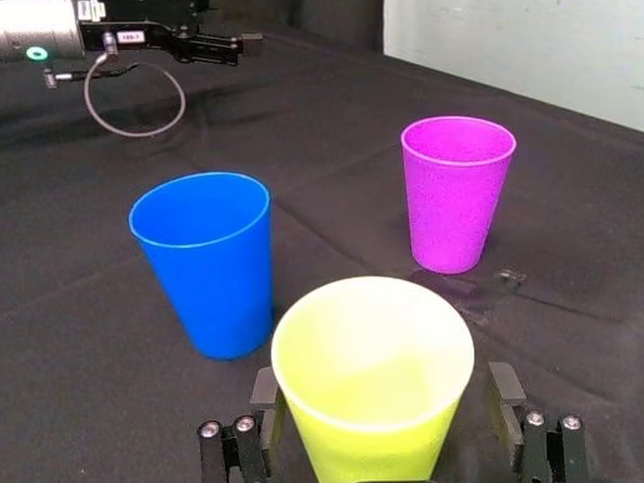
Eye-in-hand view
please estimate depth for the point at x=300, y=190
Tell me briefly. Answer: The scene depth at the point at x=300, y=190 is 39.8 cm.
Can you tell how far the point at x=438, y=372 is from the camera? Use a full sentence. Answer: The camera sees the point at x=438, y=372 at a depth of 17.7 cm.
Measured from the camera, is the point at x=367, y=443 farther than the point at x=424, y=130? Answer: no
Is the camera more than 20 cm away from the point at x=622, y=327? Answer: yes
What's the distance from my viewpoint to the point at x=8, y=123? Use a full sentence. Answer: As far as I can tell, the point at x=8, y=123 is 55.2 cm from the camera.
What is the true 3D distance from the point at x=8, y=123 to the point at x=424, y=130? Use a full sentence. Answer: The straight-line distance between the point at x=8, y=123 and the point at x=424, y=130 is 47.8 cm.
